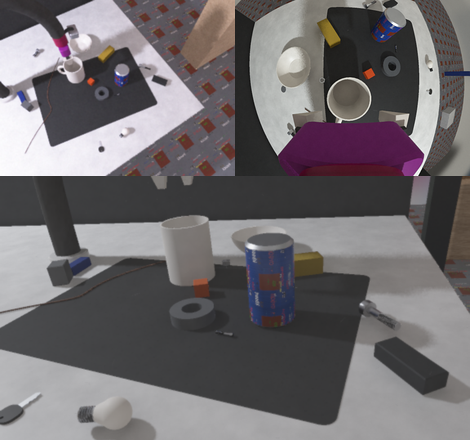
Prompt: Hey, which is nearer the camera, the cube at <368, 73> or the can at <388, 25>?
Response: the can

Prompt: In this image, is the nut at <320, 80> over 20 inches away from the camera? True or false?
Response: false

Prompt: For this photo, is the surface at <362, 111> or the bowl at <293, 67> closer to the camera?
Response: the surface at <362, 111>

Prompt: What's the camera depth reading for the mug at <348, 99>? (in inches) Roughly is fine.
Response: 11 inches

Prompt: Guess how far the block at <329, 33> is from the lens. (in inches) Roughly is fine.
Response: 9 inches

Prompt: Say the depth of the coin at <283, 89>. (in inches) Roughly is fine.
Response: 10 inches

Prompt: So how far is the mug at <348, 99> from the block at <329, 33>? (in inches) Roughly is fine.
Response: 8 inches

